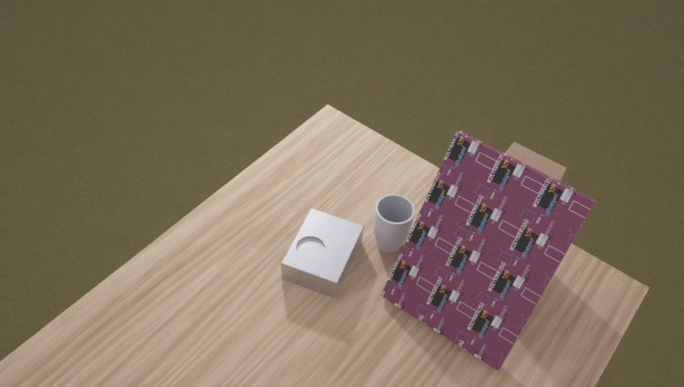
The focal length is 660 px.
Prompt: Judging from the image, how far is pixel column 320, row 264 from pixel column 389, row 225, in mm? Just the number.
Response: 102

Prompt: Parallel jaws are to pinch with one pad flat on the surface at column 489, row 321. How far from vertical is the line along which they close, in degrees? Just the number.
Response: 59

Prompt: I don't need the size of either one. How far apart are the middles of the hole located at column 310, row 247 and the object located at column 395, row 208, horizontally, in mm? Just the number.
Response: 116

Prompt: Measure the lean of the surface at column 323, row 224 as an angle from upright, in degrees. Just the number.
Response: 90

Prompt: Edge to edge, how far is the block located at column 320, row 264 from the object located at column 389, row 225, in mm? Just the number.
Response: 13

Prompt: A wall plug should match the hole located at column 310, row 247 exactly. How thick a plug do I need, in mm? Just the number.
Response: 39

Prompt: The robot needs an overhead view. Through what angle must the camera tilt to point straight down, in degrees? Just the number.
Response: 42

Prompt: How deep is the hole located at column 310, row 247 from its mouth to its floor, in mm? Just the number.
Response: 4

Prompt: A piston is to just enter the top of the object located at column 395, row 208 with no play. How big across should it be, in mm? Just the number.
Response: 47

